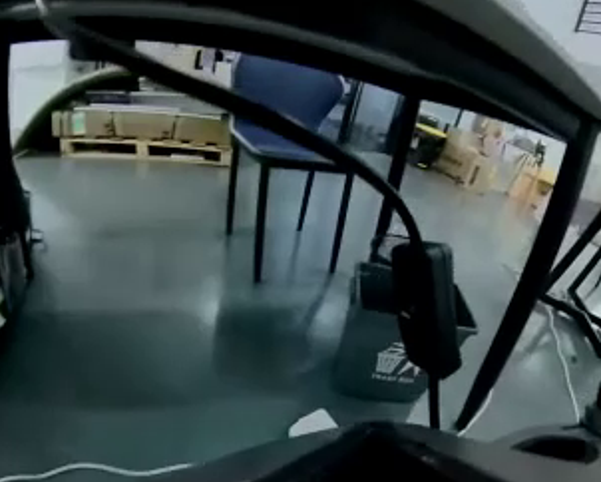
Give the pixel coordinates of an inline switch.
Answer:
[422,309]

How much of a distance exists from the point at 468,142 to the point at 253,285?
3685 millimetres

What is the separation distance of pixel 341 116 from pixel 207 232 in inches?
117.63

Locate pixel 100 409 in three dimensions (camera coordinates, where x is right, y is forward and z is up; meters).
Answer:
(-0.444, 0.552, -0.340)

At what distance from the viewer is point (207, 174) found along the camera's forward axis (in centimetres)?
194.2

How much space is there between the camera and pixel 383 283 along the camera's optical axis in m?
0.680

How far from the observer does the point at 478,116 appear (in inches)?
139.82

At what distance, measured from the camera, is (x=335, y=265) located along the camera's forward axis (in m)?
1.151

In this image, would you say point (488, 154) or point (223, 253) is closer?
point (223, 253)

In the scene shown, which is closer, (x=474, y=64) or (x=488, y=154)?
(x=474, y=64)

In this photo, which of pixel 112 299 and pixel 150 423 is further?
pixel 112 299

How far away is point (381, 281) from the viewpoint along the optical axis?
679 mm

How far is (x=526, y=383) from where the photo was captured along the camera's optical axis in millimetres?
748

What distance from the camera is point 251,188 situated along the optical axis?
1.832 metres

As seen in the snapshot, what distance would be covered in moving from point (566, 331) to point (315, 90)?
1576 millimetres

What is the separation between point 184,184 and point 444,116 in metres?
3.829

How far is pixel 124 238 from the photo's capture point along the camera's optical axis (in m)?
1.146

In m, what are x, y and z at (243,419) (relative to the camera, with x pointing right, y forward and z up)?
(-0.134, 0.587, -0.375)
